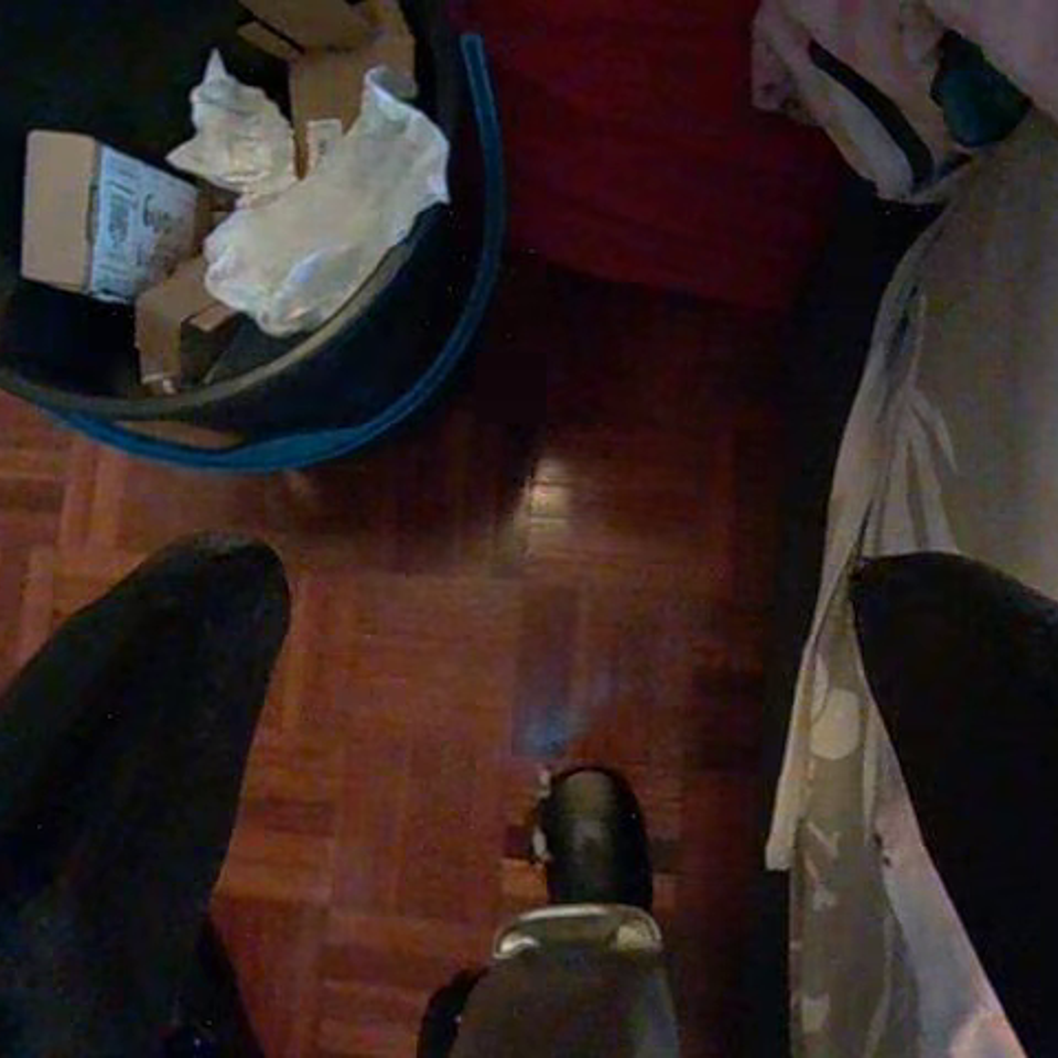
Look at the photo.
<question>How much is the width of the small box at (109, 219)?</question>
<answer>approximately 0.108 metres</answer>
